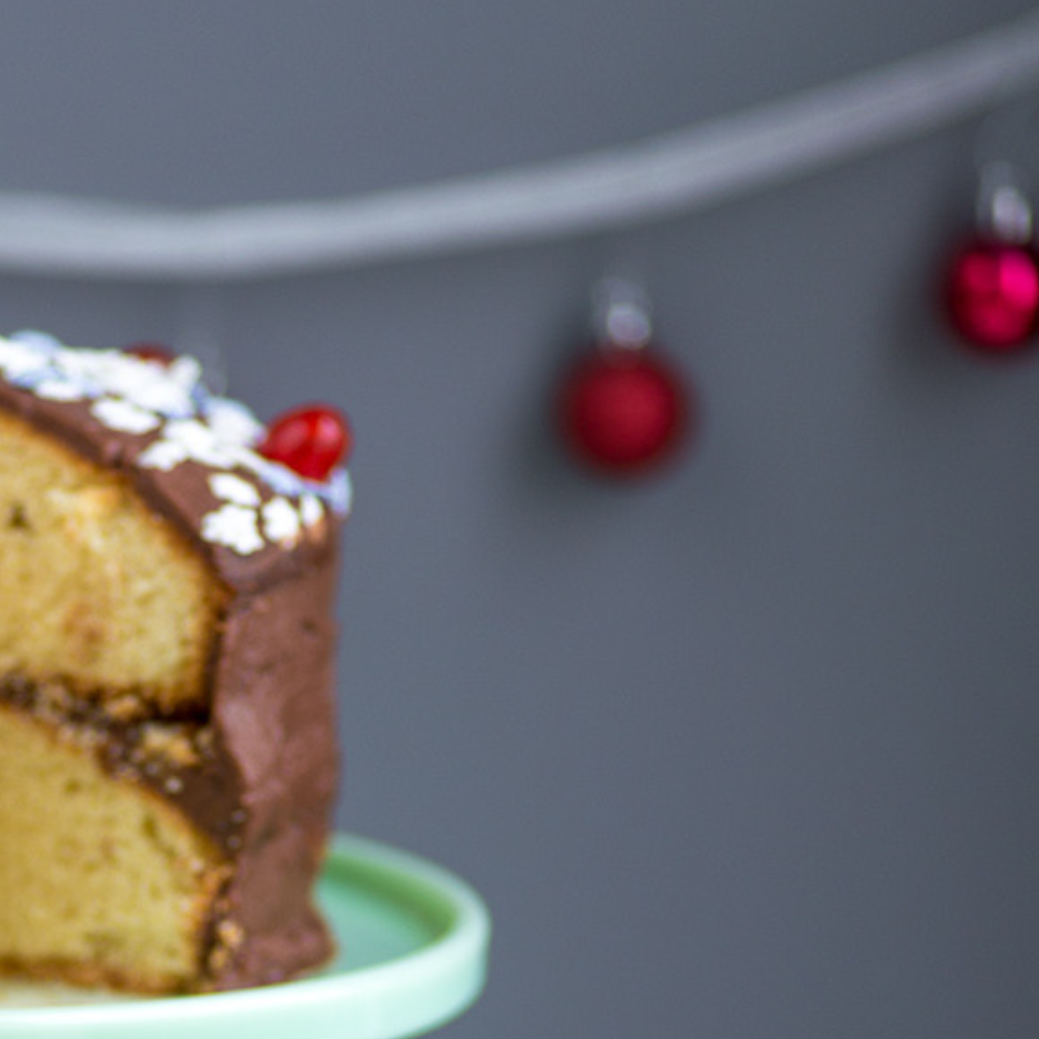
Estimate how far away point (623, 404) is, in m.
1.612
